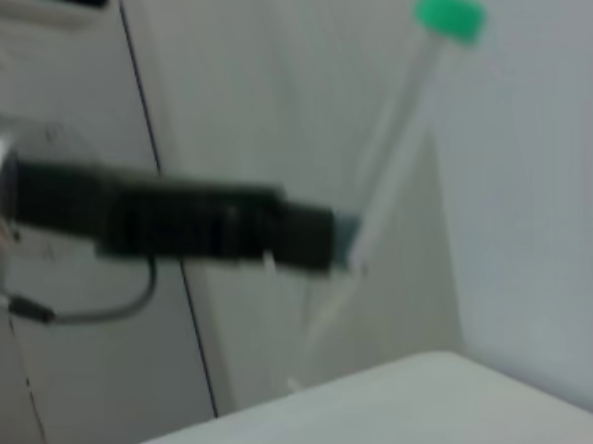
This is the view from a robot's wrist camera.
[request] How far apart, point to point, are the spot at pixel column 112, row 138 and the spot at pixel column 415, row 192 (m)?
[reply] 1.0
[request] Could you check which is nearer to the camera, the spot at pixel column 415, row 192 or the spot at pixel column 455, row 88?
[reply] spot at pixel column 455, row 88
[request] I'm trying to figure out if the spot at pixel column 90, row 103 or the spot at pixel column 533, row 58 is closer to the camera. Which?
[reply] spot at pixel column 533, row 58
[request] Guess how far the spot at pixel column 112, row 313 is from the lens. In m, please.
[reply] 2.2
[request] Please compare the spot at pixel column 112, row 138 and the spot at pixel column 391, row 354 and say which is nearer to the camera.
[reply] spot at pixel column 391, row 354
[request] Please give distance of the spot at pixel column 391, row 354 from the spot at pixel column 112, row 313. In m, please.
[reply] 0.9
